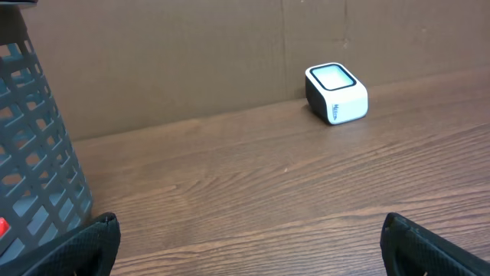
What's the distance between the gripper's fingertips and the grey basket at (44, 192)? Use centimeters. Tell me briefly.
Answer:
approx 24.6 cm
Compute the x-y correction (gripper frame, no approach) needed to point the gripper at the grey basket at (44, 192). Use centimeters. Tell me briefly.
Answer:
You'd move 19.7 cm to the left and 8.1 cm down.
